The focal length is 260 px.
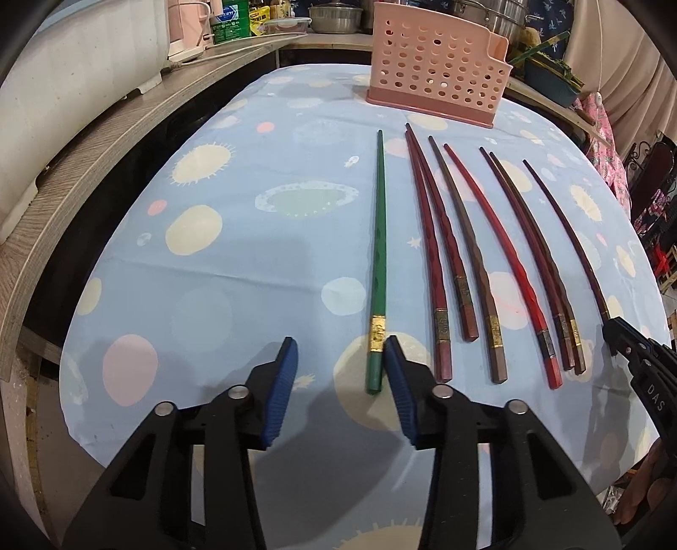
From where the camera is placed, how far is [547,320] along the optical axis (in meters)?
0.134

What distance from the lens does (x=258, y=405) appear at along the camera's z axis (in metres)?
0.072

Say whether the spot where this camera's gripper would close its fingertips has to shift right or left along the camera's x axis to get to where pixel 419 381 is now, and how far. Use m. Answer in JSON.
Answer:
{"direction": "right", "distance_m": 0.029}

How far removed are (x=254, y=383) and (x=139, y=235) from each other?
0.169m

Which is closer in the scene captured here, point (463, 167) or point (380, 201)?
point (380, 201)

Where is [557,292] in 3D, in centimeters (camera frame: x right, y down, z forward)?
(16.5, 1.3, 14.5)

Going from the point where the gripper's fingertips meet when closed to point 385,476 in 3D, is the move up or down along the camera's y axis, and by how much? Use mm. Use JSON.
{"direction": "down", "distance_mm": 59}

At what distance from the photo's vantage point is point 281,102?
28.1cm

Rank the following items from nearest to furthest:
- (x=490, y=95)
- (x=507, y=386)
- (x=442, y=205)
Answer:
(x=507, y=386) < (x=442, y=205) < (x=490, y=95)

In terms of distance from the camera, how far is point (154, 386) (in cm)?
10.8

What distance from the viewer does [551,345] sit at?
0.398ft

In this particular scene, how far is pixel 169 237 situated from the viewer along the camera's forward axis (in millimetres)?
162

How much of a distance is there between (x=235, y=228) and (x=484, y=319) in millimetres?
170

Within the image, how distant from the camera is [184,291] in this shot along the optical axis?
14.0 centimetres

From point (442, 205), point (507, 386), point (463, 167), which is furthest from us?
point (463, 167)

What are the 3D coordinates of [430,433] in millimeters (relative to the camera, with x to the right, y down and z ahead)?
(27, 47, 63)

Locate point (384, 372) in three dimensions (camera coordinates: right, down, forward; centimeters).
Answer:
(2.2, 4.8, 12.0)

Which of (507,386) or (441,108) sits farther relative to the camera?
(441,108)

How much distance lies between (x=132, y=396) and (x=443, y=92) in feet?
1.386

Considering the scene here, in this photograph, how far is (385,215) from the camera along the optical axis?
0.174 m

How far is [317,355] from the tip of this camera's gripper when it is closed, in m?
0.013

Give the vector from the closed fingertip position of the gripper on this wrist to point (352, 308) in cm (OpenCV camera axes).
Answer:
(0.7, -1.7, 0.8)

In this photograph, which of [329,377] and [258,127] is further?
[258,127]

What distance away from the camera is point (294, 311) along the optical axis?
0.137 metres

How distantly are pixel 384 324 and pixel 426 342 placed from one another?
0.025m

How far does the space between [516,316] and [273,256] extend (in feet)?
0.517

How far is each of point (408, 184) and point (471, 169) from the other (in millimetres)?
80
